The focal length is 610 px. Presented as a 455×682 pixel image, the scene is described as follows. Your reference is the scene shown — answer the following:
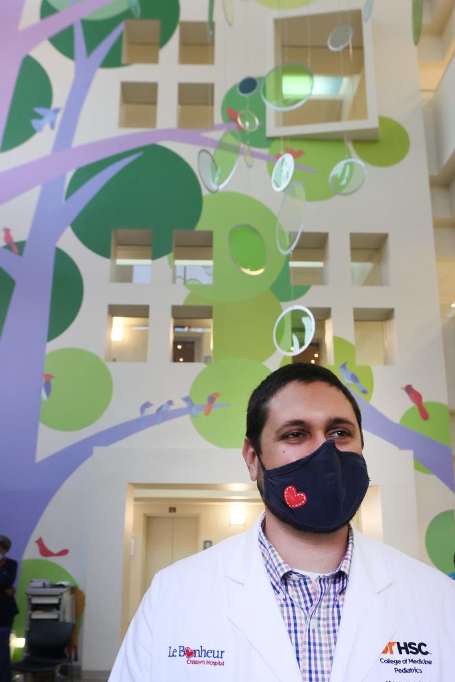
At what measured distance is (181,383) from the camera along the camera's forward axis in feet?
31.2

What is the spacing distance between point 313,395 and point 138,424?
793cm

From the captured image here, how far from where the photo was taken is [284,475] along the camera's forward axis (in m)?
1.57

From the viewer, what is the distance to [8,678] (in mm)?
6075

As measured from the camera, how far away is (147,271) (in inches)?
408

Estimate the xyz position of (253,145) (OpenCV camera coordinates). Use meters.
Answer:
(0.45, -3.35, 10.87)

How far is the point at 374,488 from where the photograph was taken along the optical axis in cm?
885

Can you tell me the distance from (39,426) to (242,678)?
8.33 meters

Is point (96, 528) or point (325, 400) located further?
point (96, 528)

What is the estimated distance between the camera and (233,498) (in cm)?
950

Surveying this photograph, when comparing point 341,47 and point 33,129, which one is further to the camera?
point 33,129

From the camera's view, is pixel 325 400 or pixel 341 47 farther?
pixel 341 47

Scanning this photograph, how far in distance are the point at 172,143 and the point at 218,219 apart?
5.34 ft

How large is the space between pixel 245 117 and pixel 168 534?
25.8ft

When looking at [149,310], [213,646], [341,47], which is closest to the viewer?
[213,646]

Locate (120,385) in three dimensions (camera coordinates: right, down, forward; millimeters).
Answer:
(-1667, 706, 9463)

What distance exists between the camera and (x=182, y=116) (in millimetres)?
11846

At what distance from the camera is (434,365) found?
32.4 ft

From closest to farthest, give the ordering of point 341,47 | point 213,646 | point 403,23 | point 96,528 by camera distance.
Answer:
point 213,646 < point 341,47 < point 96,528 < point 403,23

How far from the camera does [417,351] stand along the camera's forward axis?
9.92 m

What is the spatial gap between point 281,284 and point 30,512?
5.29 m

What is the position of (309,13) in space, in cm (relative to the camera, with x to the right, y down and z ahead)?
(146, -581, 1140)

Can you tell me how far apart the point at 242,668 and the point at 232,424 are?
26.1ft
